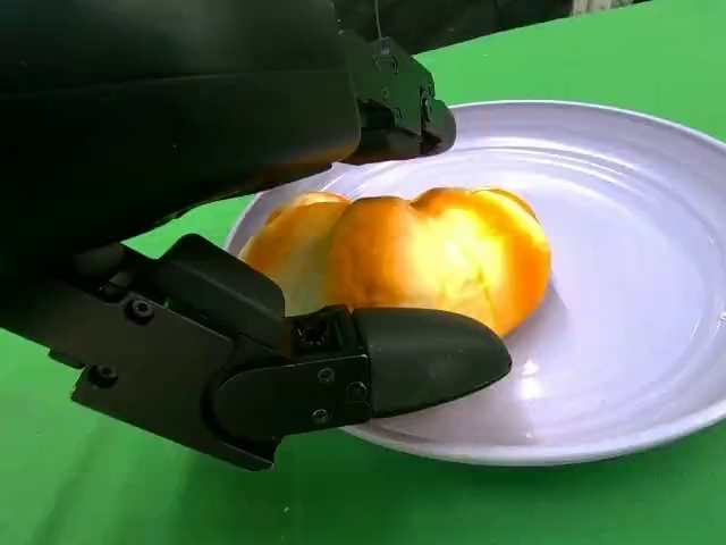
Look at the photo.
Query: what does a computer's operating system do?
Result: it manages the hardware and lets other programs run.
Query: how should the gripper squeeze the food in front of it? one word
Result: gently
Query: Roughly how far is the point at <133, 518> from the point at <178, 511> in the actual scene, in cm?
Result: I'd say 1.3 centimetres.
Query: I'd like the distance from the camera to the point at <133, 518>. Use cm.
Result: 12.3 centimetres from the camera.
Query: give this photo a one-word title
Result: grasping
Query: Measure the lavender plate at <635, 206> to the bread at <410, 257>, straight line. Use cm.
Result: roughly 11.7 centimetres
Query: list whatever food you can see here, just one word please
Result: bread
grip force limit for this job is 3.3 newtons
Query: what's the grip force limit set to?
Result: the grip force limit is 3.3 newtons.
